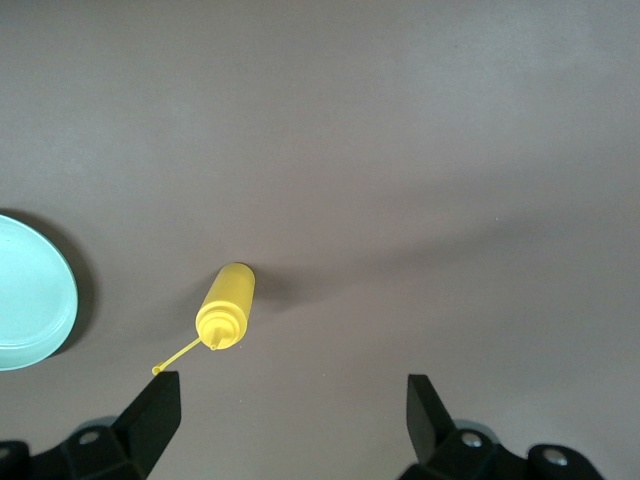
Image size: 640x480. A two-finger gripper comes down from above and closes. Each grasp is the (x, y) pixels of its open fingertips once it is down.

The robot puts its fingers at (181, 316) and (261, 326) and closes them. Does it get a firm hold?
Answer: Yes

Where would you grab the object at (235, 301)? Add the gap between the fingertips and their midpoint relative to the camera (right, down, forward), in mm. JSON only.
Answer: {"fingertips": [[184, 335], [262, 302]], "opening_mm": 83, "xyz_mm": [-95, 75, 371]}

